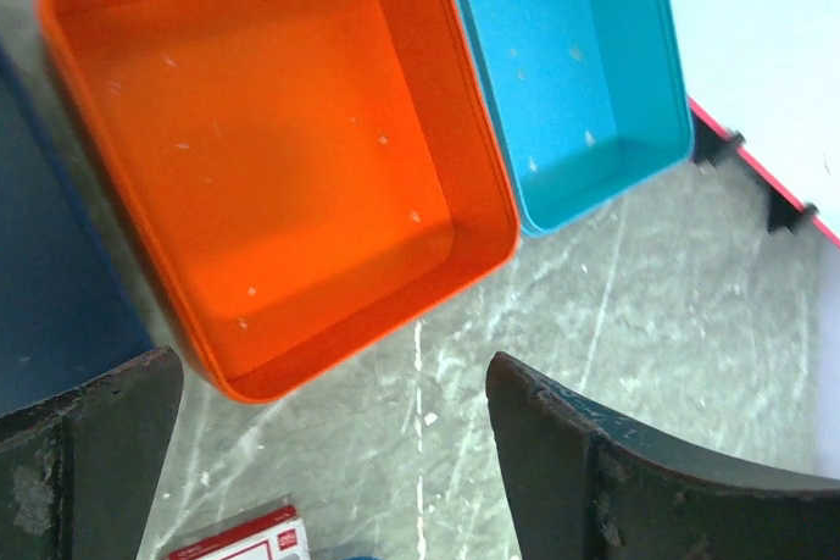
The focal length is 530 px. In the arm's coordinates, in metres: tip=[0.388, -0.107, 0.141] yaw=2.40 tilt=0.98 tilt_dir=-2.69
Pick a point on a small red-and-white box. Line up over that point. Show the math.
Small red-and-white box: pixel (256, 554)
Going straight down, the gripper lands at: (212, 327)
Gap right in the image ≈ 0.021 m
Gap up in the image ≈ -0.116 m
Image right, in the arm's axes = (cos(yaw), sin(yaw)) = (cos(2.40), sin(2.40)) = (-0.737, 0.675)
Image up, in the arm's axes = (-sin(yaw), cos(yaw)) = (-0.675, -0.737)
Move = gap right × image right + gap up × image up = 0.021 × (-0.737, 0.675) + (-0.116) × (-0.675, -0.737) = (0.063, 0.100) m
Target = tip + move = (0.388, -0.107) + (0.063, 0.100) = (0.451, -0.007) m
Length of the move = √(0.063² + 0.100²) = 0.118 m
Lined up already (within 0.02 m)? 0.118 ≥ 0.02, so no
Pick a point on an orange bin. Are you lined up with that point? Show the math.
Orange bin: pixel (284, 115)
Going straight down, the gripper lands at: (212, 327)
Gap right in the image ≈ 0.035 m
Gap up in the image ≈ 0.112 m
Image right, in the arm's axes = (cos(yaw), sin(yaw)) = (cos(2.40), sin(2.40)) = (-0.737, 0.675)
Image up, in the arm's axes = (-sin(yaw), cos(yaw)) = (-0.675, -0.737)
Move = gap right × image right + gap up × image up = 0.035 × (-0.737, 0.675) + 0.112 × (-0.675, -0.737) = (-0.101, -0.059) m
Target = tip + move = (0.388, -0.107) + (-0.101, -0.059) = (0.287, -0.166) m
Length of the move = √((-0.101)² + (-0.059)²) = 0.117 m
Lined up (within 0.02 m)? 0.117 ≥ 0.02, so no
